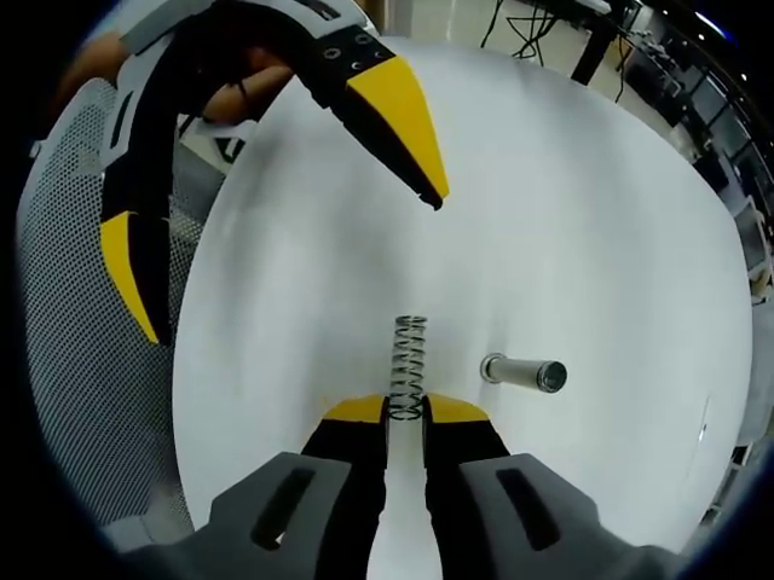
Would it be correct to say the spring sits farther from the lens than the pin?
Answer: yes
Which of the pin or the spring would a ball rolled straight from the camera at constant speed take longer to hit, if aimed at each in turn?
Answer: the spring
